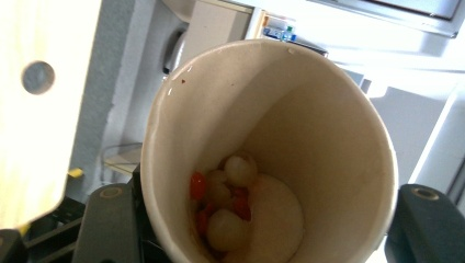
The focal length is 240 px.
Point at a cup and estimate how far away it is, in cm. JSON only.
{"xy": [329, 136], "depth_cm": 9.6}
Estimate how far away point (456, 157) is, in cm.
191.7
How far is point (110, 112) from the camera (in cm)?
148.7
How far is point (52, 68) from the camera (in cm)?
35.3
